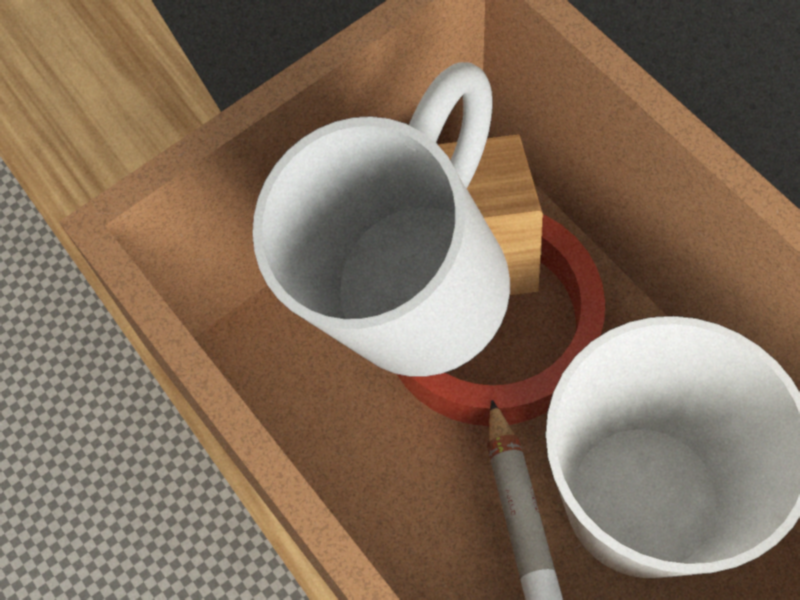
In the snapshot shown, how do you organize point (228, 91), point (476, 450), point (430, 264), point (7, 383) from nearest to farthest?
point (430, 264) < point (476, 450) < point (228, 91) < point (7, 383)

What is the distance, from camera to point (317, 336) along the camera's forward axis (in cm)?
50.1

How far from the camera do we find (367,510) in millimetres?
468

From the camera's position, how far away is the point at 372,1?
22.80 inches

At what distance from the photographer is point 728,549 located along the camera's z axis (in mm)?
402

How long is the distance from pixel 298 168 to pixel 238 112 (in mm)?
67

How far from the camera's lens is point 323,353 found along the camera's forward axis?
497 mm

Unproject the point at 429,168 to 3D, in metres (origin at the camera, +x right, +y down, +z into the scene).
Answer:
(0.010, -0.043, 0.370)

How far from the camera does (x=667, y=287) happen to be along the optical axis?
0.479 m

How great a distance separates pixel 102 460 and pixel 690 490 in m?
0.928

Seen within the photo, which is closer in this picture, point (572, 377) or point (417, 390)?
point (572, 377)

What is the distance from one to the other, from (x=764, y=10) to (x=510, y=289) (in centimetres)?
22.4

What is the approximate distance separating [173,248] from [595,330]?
0.176 metres

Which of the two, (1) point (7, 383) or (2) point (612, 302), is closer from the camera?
(2) point (612, 302)

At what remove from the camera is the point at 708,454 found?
1.503ft

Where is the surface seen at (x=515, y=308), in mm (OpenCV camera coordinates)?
(52, 4, 502)

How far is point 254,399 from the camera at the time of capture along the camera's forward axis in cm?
49.0
